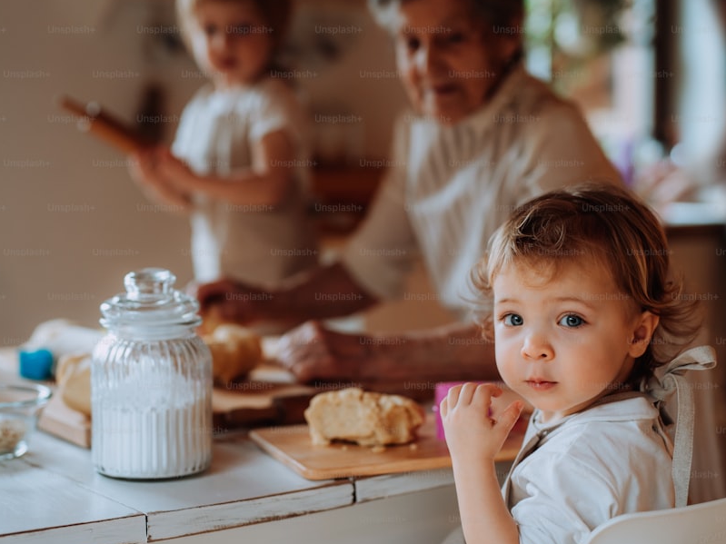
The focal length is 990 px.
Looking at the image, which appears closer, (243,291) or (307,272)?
(243,291)

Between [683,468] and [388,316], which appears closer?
[683,468]

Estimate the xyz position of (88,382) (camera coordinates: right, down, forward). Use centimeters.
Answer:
(-29, 12, 104)

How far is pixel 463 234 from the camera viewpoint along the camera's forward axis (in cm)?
167

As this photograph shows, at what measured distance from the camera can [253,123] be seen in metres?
2.14

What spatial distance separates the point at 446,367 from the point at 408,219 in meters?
0.61

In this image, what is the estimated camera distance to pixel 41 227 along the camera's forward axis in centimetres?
283

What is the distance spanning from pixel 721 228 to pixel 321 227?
121 centimetres

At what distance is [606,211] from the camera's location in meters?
0.87

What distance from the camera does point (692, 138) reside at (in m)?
3.74

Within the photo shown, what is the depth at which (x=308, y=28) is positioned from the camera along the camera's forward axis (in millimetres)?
3208

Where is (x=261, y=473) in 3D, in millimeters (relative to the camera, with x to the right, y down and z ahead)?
(-97, 192, 936)

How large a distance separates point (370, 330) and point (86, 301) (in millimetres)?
964

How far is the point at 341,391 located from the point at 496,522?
28 centimetres

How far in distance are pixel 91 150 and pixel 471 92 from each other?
1.67m

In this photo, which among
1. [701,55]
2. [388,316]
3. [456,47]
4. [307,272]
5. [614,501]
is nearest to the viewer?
[614,501]

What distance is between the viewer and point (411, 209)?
1833 millimetres

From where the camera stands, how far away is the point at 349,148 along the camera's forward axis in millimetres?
3330

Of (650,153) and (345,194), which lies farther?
(650,153)

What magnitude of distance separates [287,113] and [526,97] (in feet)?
2.26

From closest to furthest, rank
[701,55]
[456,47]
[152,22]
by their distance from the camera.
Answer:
[456,47] → [152,22] → [701,55]

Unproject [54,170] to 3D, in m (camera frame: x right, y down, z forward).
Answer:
(-0.90, -0.30, 2.85)

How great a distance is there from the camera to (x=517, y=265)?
85 cm
